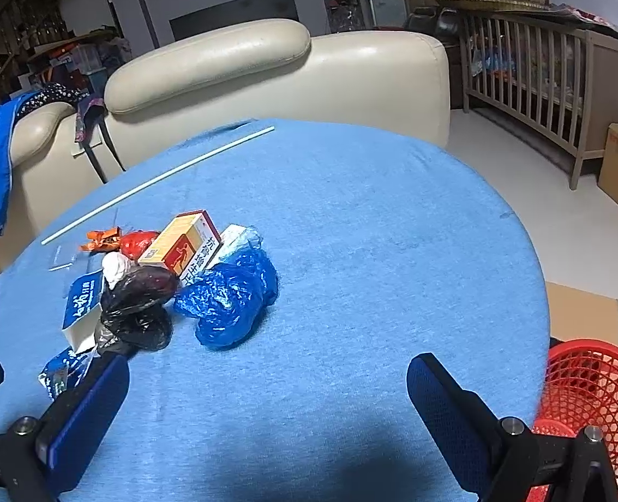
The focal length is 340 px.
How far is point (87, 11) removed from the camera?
9.880 feet

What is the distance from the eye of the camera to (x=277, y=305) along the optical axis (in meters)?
0.33

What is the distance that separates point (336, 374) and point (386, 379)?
0.04 m

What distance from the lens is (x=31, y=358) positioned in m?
0.30

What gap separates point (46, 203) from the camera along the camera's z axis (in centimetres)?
80.3

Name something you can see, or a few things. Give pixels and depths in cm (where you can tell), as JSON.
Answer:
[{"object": "wooden crib", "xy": [549, 71]}, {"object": "blue bag", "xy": [229, 296], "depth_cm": 27.0}, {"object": "red mesh basket", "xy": [597, 416]}]

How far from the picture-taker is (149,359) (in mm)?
291

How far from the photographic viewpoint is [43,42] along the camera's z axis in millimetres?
2596

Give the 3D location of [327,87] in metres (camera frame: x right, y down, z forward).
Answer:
(0.054, -0.390, 0.737)

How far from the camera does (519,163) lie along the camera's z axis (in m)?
1.66

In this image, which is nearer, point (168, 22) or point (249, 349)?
point (249, 349)

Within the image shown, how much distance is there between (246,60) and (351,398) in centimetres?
70.2

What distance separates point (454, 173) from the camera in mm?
467

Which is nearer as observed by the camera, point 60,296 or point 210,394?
point 210,394

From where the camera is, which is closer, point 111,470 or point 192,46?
point 111,470

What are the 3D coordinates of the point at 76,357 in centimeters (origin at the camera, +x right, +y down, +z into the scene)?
(-24.4, 11.5, 28.1)

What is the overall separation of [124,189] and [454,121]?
235.2cm

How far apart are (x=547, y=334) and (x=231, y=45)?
77.0cm
